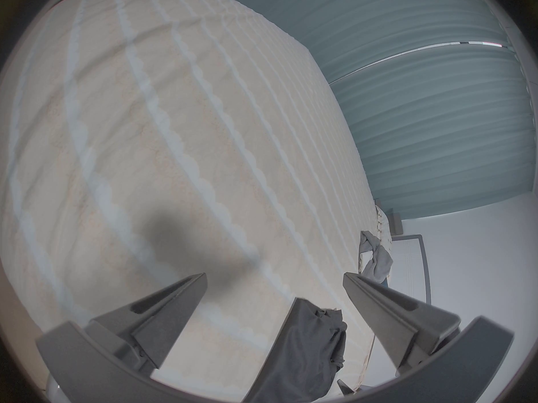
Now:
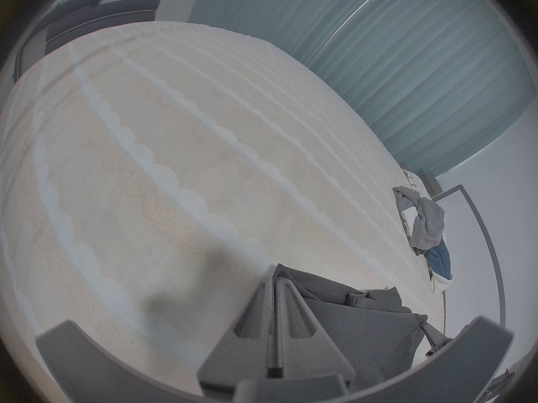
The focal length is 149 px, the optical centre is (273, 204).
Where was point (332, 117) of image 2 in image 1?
[339, 166]
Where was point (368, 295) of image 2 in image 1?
[326, 312]
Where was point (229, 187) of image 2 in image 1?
[280, 254]
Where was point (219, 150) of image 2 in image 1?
[277, 226]
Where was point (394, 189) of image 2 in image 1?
[361, 232]
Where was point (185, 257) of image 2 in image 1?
[262, 295]
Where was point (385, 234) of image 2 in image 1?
[343, 272]
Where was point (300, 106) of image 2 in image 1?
[321, 162]
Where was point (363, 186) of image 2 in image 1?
[340, 237]
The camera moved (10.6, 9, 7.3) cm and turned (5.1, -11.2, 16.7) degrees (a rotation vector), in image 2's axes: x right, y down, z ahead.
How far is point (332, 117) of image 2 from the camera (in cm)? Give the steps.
Match in image 1: (339, 166)
Lens distortion: too large to triangulate
Depth ≈ 38.5 cm
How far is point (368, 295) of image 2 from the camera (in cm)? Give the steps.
Match in image 1: (326, 312)
Lens distortion: too large to triangulate
Depth ≈ 13.3 cm
